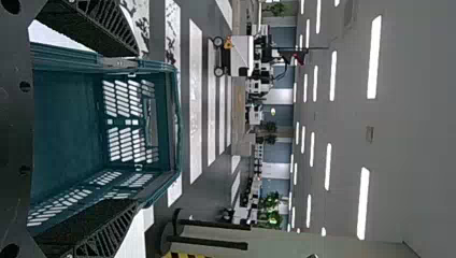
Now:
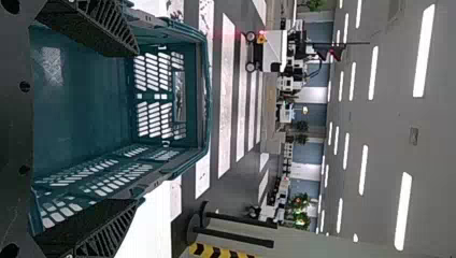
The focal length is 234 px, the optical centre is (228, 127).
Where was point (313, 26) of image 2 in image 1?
[278, 30]
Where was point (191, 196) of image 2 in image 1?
[164, 204]
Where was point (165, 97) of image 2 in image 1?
[136, 122]
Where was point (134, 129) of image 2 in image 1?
[106, 154]
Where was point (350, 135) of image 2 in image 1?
[315, 135]
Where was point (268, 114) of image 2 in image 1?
[238, 117]
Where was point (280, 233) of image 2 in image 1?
[253, 235]
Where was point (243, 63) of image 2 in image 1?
[212, 68]
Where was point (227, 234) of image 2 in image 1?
[202, 241]
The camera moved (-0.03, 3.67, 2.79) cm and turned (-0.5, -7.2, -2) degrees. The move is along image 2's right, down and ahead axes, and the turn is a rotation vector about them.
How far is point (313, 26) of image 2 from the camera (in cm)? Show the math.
Match in image 1: (278, 30)
Lens distortion: small
Corrected for the turn = (278, 30) rotated by (0.5, 7.2, 2) degrees = (314, 26)
Parallax in x = 314 - 313 = 1 px, too small to triangulate
Depth by eye ≈ 1297.0 cm
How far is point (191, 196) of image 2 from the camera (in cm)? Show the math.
Match in image 1: (164, 204)
Lens distortion: small
Corrected for the turn = (164, 204) rotated by (0.5, 7.2, 2) degrees = (192, 198)
Parallax in y = 198 - 196 = 2 px, too small to triangulate
Depth by eye ≈ 250.7 cm
